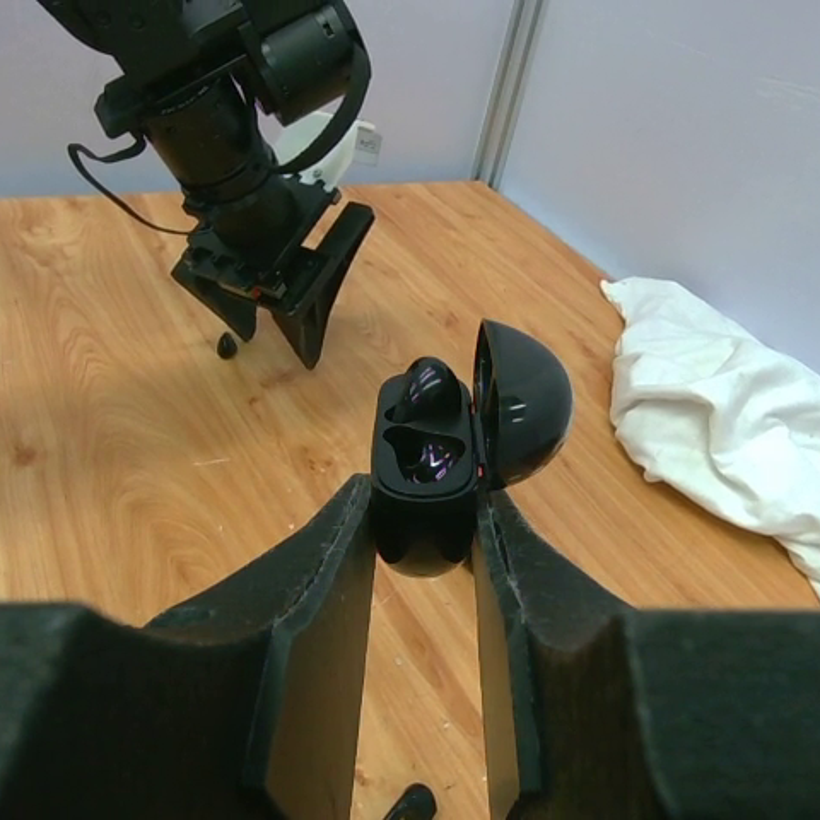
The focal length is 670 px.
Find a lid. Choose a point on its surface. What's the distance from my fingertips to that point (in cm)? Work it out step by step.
Where the fingertips would meet: at (425, 493), depth ~ 14.9 cm
Lid: at (521, 383), depth ~ 12.5 cm
Forward = object depth - fingertip depth = 12.5 - 14.9 = -2.4 cm
Right of the fingertips ~ 1.9 cm
Down from the fingertips ~ -2.4 cm
Total distance = sqrt(forward**2 + right**2 + down**2) = sqrt((-2.4)**2 + 1.9**2 + (-2.4)**2) = 3.9 cm
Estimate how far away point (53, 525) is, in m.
0.36
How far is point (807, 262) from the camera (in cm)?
61.1
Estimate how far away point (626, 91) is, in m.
0.73
